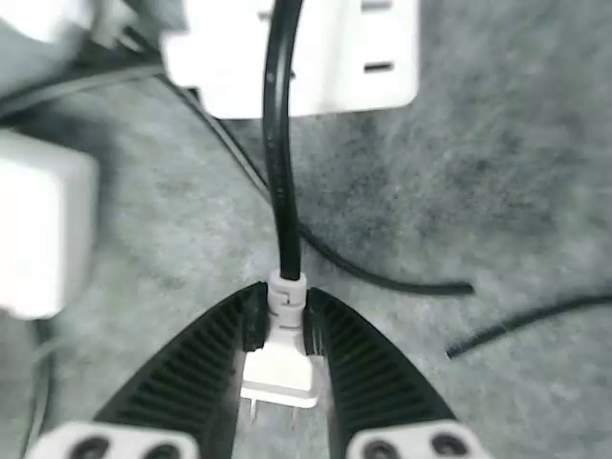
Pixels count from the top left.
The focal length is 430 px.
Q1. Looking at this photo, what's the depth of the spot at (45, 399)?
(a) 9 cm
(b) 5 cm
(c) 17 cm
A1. (c) 17 cm

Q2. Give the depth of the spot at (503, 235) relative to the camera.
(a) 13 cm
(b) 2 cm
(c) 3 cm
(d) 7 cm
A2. (a) 13 cm

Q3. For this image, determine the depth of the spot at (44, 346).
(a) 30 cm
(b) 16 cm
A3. (b) 16 cm

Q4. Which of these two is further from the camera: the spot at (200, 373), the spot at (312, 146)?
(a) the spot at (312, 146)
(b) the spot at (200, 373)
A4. (a) the spot at (312, 146)

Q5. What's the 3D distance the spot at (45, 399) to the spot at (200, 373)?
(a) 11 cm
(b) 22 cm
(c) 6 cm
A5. (a) 11 cm

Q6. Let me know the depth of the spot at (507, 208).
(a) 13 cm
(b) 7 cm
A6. (a) 13 cm

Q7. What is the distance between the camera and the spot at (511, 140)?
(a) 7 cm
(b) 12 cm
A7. (b) 12 cm

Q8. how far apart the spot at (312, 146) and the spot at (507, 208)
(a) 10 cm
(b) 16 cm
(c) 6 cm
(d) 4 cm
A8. (c) 6 cm

